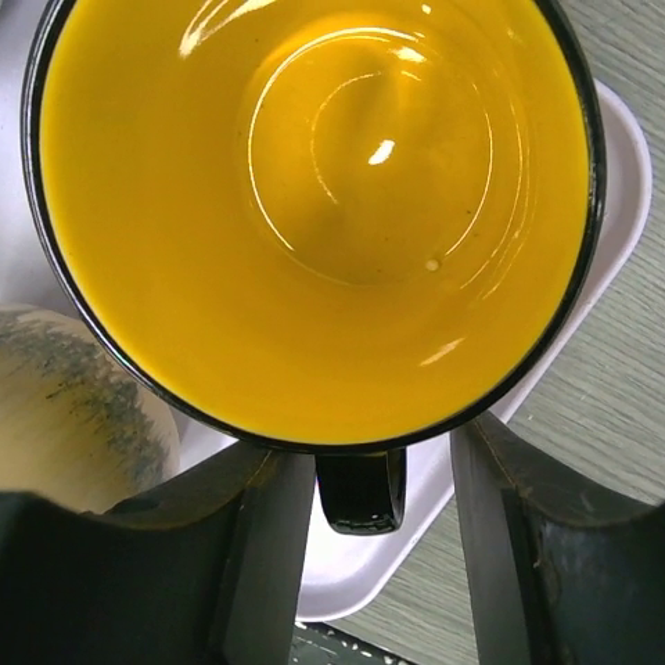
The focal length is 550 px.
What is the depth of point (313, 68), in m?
0.142
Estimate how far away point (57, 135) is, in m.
0.085
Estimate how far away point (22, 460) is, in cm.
12.1
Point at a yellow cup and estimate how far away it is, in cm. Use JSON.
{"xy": [317, 211], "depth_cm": 15.6}
